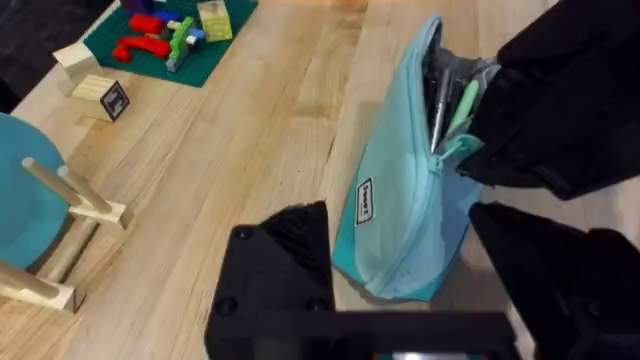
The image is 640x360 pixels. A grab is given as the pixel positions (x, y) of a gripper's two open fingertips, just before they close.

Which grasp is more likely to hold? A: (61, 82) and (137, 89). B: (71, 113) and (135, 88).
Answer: B

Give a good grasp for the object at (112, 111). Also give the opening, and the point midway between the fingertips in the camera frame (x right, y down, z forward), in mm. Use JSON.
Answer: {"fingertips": [[66, 108], [144, 99]], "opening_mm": 73, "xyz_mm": [-205, -78, 354]}

